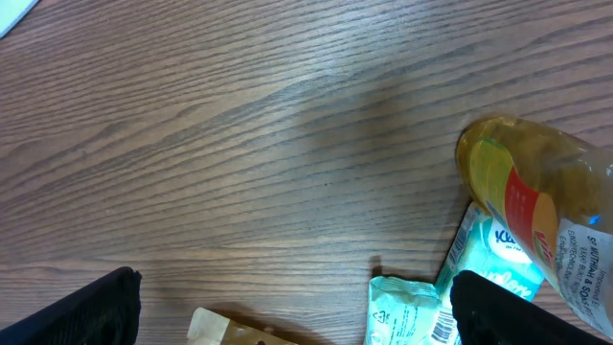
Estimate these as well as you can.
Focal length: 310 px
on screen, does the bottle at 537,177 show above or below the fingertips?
In the shot, the bottle at 537,177 is above the fingertips.
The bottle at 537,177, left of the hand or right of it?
right
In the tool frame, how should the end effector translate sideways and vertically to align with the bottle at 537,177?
You'd move 87mm right and 22mm up.
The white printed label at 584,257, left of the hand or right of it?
right
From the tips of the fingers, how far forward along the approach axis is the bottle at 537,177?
Something like 32mm.
